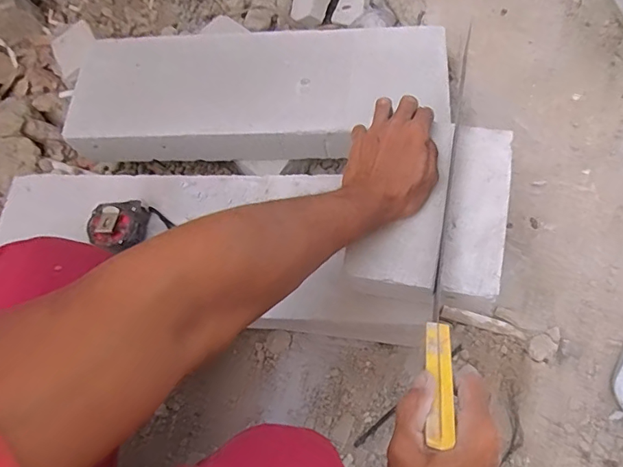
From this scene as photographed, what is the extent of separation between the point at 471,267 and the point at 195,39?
59.5cm

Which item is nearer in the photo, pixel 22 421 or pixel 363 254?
pixel 22 421

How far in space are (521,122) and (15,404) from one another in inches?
30.04

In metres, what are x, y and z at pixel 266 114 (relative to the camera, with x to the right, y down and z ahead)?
(-0.066, -0.180, 0.731)

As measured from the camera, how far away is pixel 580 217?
0.681 metres

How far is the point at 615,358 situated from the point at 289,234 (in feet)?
1.720

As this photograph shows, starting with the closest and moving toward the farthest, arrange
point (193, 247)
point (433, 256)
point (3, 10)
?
point (193, 247)
point (433, 256)
point (3, 10)

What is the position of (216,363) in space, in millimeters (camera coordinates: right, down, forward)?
(-135, 188, 682)

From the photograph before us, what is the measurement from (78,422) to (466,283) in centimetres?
36.1

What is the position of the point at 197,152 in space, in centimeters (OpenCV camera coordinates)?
(-18.0, -12.8, 77.6)

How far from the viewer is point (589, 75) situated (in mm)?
761

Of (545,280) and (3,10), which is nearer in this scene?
(545,280)

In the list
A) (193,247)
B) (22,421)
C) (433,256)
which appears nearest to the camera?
(22,421)

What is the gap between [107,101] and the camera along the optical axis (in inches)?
29.96

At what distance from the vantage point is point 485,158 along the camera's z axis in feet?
1.647

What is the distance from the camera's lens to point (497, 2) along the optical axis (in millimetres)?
835

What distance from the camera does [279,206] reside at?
37.3 centimetres

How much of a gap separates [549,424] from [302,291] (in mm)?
371

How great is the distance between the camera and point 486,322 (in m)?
0.653

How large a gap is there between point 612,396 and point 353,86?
22.10 inches

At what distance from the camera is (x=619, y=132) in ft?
2.345

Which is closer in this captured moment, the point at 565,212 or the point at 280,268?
the point at 280,268

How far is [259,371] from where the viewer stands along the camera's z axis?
0.677m
